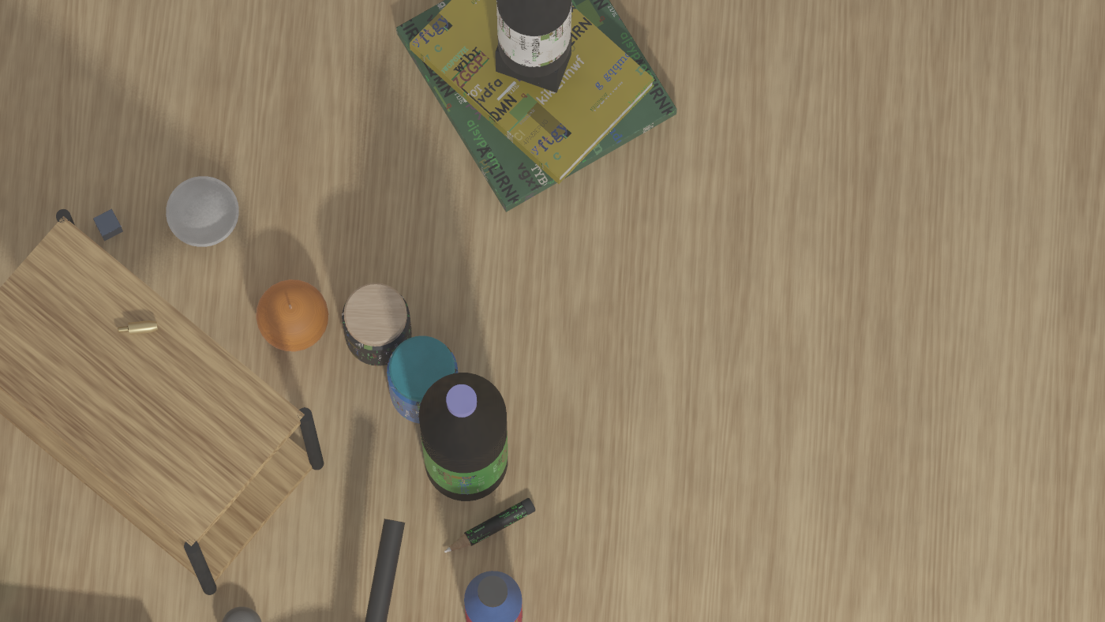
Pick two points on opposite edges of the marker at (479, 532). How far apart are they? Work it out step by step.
Real size: about 10.5 cm
Edges: (444, 552), (532, 504)
Size in the image = sqrt((532 - 444)^2 + (552 - 504)^2) = 100 px
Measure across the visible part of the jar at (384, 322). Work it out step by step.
Real size: about 6.9 cm
Edges: (343, 329), (409, 318)
Size in the image = sqrt((409 - 343)^2 + (329 - 318)^2) = 67 px
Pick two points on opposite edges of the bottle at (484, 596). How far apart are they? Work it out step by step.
Real size: about 5.7 cm
Edges: (464, 596), (521, 596)
Size in the image = 521 - 464 = 57 px
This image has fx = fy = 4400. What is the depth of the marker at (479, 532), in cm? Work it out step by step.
Depth = focal length * real size / size in the image = 4400 * 10.5 / 100 = 462.0 cm
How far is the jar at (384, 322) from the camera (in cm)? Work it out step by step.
Depth = focal length * real size / size in the image = 4400 * 6.9 / 67 = 453.1 cm
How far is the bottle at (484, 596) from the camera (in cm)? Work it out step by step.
Depth = focal length * real size / size in the image = 4400 * 5.7 / 57 = 440.0 cm
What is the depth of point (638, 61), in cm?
470.7
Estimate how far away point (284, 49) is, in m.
4.732
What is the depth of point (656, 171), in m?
4.703
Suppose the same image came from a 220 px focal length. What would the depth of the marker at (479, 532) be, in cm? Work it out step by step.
Depth = focal length * real size / size in the image = 220 * 10.5 / 100 = 23.1 cm
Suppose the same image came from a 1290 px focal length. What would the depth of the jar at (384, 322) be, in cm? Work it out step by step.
Depth = focal length * real size / size in the image = 1290 * 6.9 / 67 = 132.9 cm
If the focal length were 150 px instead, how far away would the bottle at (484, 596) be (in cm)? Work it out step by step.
Depth = focal length * real size / size in the image = 150 * 5.7 / 57 = 15.0 cm
